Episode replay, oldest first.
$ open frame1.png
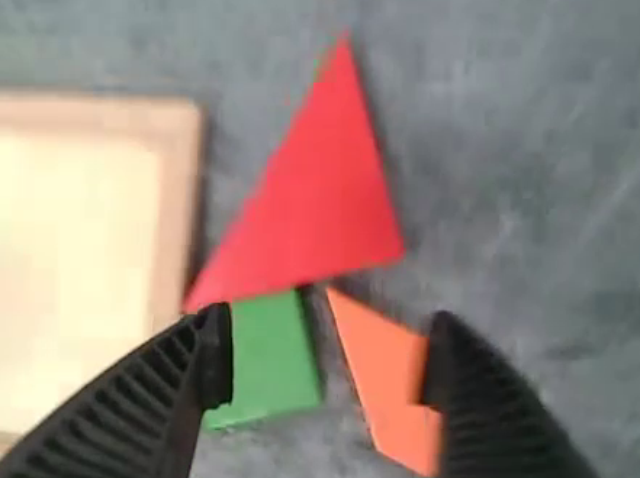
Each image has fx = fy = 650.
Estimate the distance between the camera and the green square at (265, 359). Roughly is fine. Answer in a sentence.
That's 19 cm.
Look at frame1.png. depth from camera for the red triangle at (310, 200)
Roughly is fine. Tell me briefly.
Estimated at 20 cm.
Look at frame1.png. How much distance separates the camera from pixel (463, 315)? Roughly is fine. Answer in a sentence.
It's 19 cm away.
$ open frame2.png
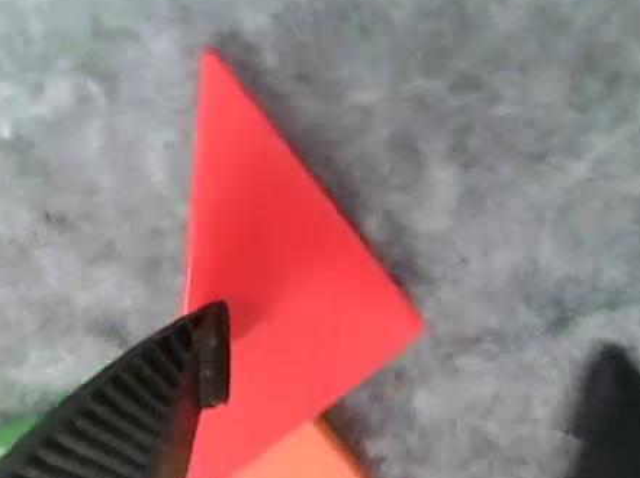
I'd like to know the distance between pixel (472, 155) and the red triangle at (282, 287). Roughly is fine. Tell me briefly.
Best guess: 4 cm.
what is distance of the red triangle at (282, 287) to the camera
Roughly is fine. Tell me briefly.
About 12 cm.
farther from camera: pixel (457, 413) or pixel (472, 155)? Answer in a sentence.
That would be pixel (457, 413).
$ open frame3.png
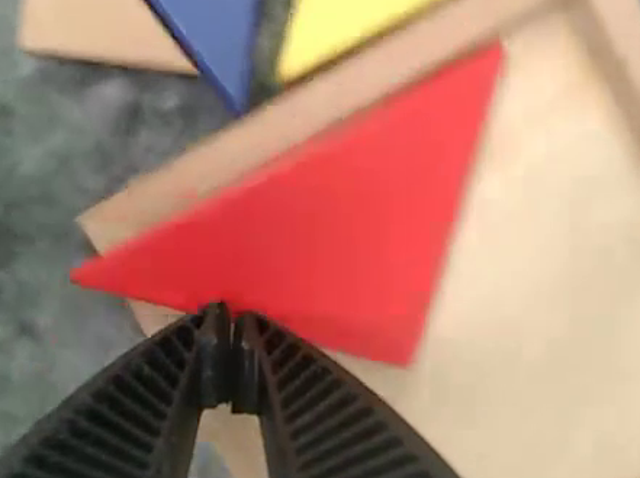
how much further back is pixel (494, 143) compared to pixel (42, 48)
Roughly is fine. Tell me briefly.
About 2 cm.
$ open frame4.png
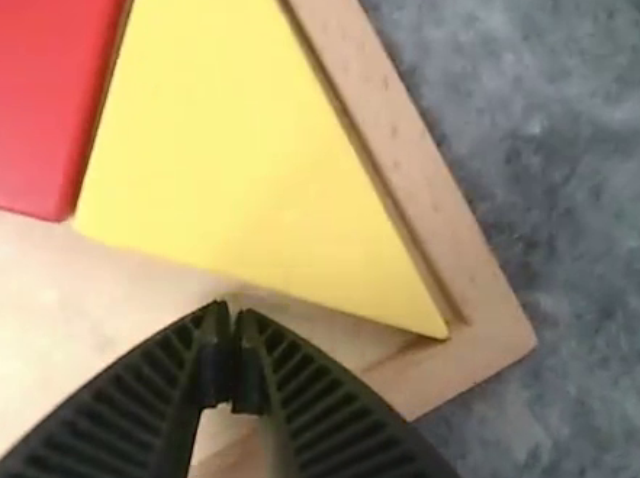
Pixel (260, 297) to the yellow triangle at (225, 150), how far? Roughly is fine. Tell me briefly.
Around 3 cm.
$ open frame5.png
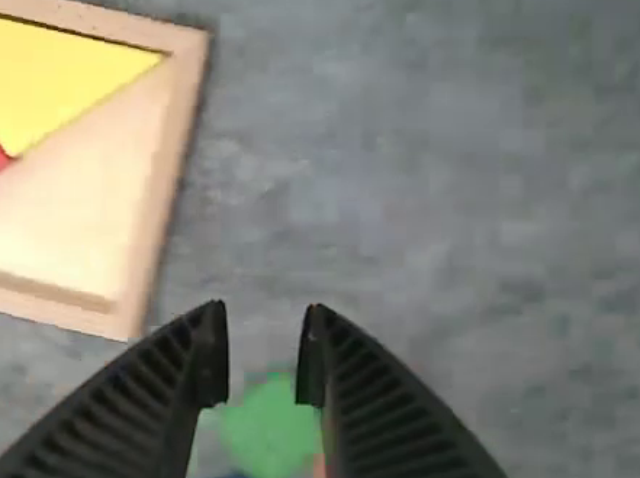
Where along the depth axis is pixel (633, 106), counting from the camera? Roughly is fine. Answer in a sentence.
Pixel (633, 106) sits about 25 cm away.
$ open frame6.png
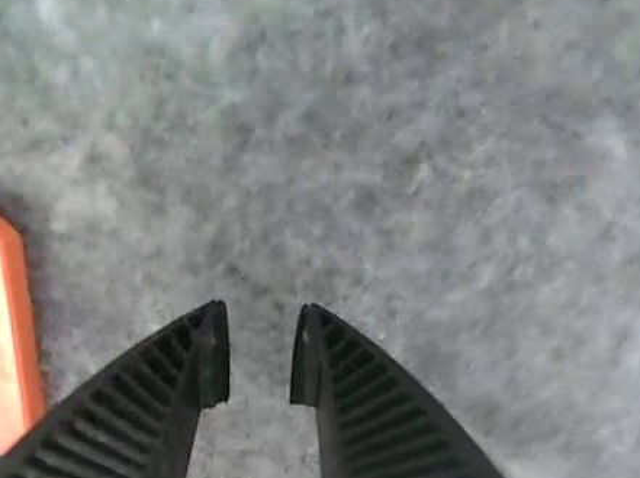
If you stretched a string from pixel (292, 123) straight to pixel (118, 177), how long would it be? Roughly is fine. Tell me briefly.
Looks like 3 cm.
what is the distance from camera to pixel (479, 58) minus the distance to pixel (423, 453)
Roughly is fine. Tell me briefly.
Roughly 3 cm farther from the camera.
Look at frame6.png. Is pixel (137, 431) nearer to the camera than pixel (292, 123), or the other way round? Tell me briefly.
Should be pixel (137, 431).
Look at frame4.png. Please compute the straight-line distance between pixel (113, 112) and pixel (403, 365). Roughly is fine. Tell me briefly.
Roughly 7 cm.
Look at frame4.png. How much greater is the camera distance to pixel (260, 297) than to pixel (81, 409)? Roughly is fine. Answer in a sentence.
Pixel (260, 297) is farther by 3 cm.
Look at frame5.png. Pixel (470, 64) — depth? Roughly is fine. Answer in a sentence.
It's roughly 24 cm from the lens.
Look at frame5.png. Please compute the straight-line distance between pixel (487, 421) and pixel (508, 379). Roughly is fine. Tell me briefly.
2 cm or so.
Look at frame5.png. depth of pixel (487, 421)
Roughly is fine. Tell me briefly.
Looks like 27 cm.
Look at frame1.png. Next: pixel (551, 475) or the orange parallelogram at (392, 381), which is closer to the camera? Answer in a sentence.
The closer one is pixel (551, 475).
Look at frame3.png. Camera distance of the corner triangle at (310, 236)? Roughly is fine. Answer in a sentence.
Its depth is about 13 cm.
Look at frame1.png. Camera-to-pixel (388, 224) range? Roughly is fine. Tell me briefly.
19 cm, roughly.
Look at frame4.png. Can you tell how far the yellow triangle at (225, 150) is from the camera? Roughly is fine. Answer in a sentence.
It's 11 cm away.
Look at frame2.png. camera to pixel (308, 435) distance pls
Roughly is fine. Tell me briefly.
14 cm, roughly.
